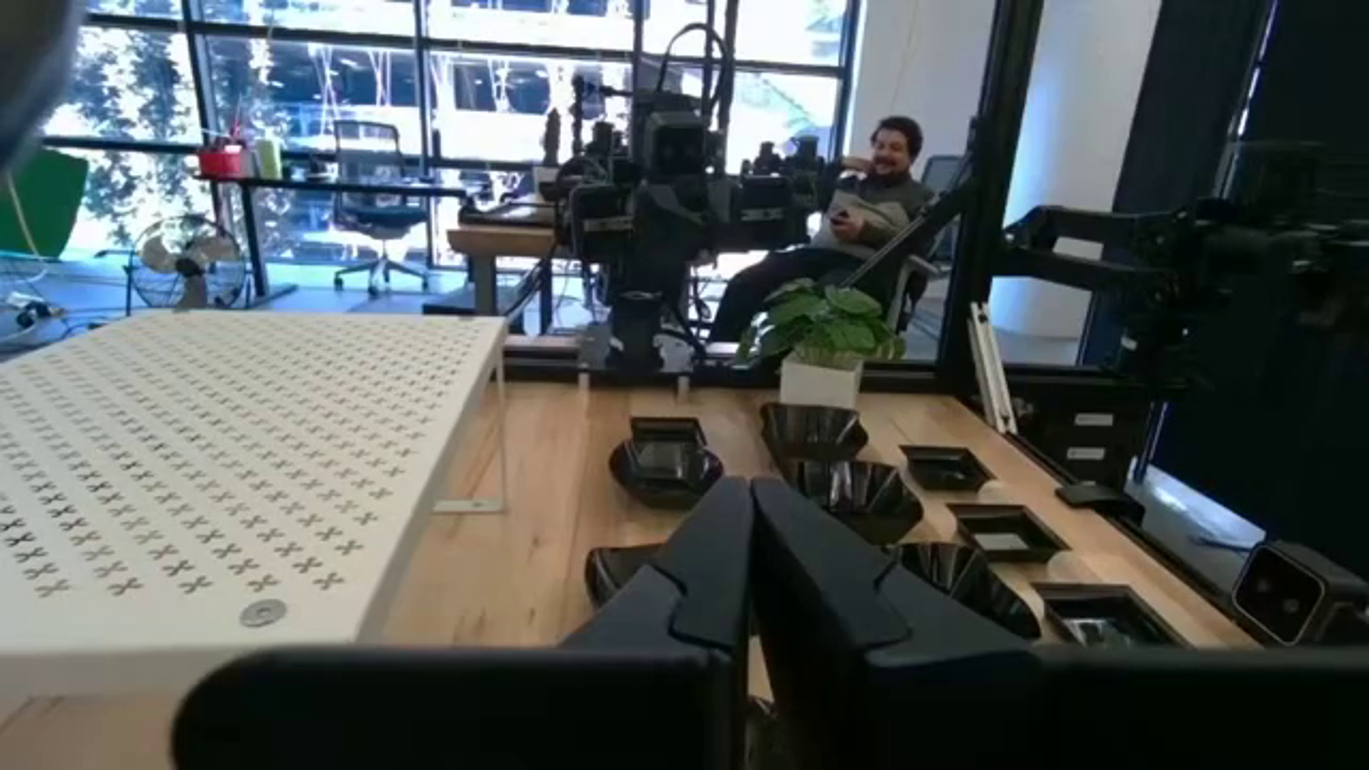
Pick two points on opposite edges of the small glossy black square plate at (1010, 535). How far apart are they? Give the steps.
True span ≈ 6.5 cm
Edge pixels: (958, 531), (1054, 535)
Apparent span = √((1054 − 958)² + (535 − 531)²) = 96 px
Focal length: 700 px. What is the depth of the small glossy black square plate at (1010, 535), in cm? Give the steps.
Distance = focal length × true span ÷ apparent span = 700 × 6.5 ÷ 96 = 47.4 cm
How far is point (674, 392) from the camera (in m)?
0.746
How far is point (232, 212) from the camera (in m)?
4.131
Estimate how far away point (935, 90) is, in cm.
410.5
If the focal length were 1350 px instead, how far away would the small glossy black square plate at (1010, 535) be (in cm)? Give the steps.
Distance = focal length × true span ÷ apparent span = 1350 × 6.5 ÷ 96 = 91.4 cm
